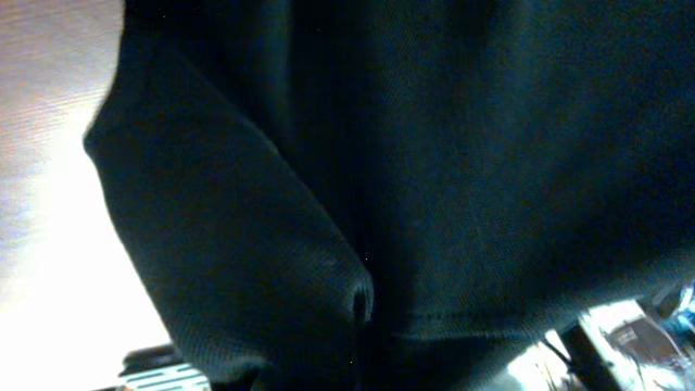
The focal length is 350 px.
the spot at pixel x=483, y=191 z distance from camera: 16.3 centimetres
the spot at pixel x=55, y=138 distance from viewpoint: 19.2 centimetres
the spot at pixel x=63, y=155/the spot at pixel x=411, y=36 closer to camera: the spot at pixel x=411, y=36
